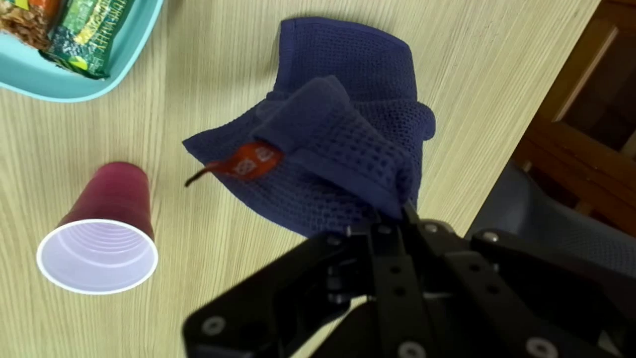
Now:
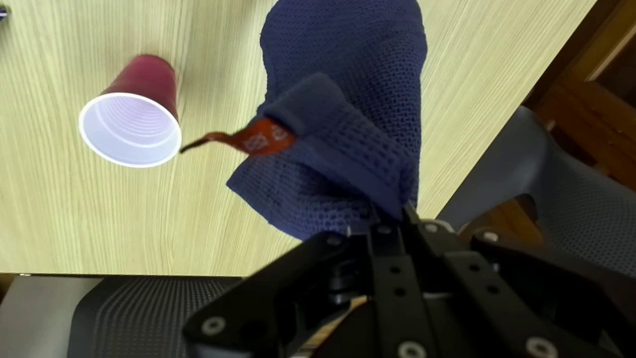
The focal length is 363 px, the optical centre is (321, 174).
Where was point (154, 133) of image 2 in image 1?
[127, 247]
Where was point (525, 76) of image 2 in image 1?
[508, 138]
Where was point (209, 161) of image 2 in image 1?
[191, 260]
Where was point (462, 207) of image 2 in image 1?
hidden
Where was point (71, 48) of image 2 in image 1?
[30, 165]
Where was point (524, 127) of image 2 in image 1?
[506, 175]
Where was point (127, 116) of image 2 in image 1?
[95, 233]
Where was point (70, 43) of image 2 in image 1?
[28, 160]
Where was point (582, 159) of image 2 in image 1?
[565, 197]
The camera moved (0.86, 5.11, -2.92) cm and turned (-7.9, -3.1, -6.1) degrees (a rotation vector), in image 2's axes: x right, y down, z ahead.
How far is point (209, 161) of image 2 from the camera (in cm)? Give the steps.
In image 1: (191, 260)
Lens distortion: small
Without the rotation = (191, 260) rotated by (7.9, 3.1, 6.1) degrees = (210, 195)
Disparity in y = 195 − 161 = 34 px
Pixels from centre = 195 − 174 = 21 px
Depth = (focal length × move down − pixels from centre × move ahead) ÷ disparity = (363 × 5.11 − 21 × (-2.92)) ÷ 34 = (1854.93 − (-61.32)) ÷ 34 = 1916.25 ÷ 34 = 56.4 cm
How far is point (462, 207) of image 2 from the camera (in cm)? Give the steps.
In image 1: hidden, so can't triangulate
Estimated depth ≈ 117.3 cm
